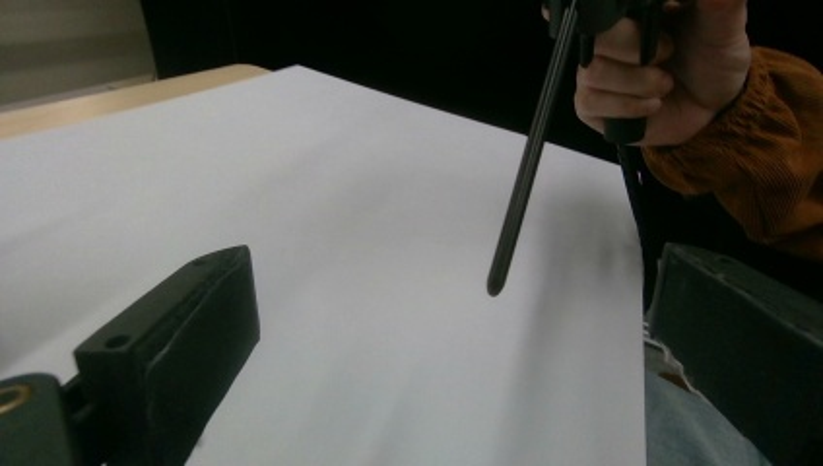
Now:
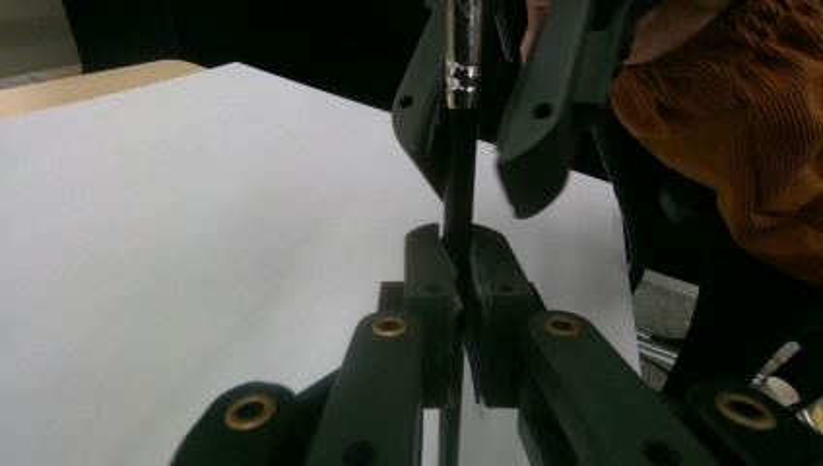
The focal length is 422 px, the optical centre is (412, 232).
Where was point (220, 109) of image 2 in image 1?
[289, 104]
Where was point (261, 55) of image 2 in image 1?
[312, 61]
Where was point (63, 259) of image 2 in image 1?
[188, 210]
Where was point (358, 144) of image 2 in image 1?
[405, 134]
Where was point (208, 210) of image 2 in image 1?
[288, 181]
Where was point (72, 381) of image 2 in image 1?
hidden
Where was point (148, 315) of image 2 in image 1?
[252, 250]
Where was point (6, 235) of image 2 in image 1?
[148, 193]
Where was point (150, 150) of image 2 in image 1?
[239, 135]
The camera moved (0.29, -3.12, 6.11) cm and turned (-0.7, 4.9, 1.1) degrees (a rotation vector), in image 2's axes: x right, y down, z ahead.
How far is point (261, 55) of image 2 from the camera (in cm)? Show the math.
Match in image 1: (312, 61)
Lens distortion: small
With the camera's turn undone = (312, 61) rotated by (0.7, -4.9, -1.1) degrees = (269, 53)
Parallax in x = 269 − 261 = 8 px, too small to triangulate
Estimated depth ≈ 111.7 cm
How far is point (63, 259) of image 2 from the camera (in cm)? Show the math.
Match in image 1: (188, 210)
Lens distortion: small
With the camera's turn undone = (188, 210) rotated by (0.7, -4.9, -1.1) degrees = (139, 208)
Parallax in x = 139 − 63 = 76 px
Pixels from centre = 139 − 412 = -273 px
Depth = (focal length × move right − pixels from centre × move ahead) / parallax = (422 × 0.29 − (-273) × 6.11) / 76 = (122.38 − (-1668.03)) / 76 = 1790.41 / 76 = 23.6 cm
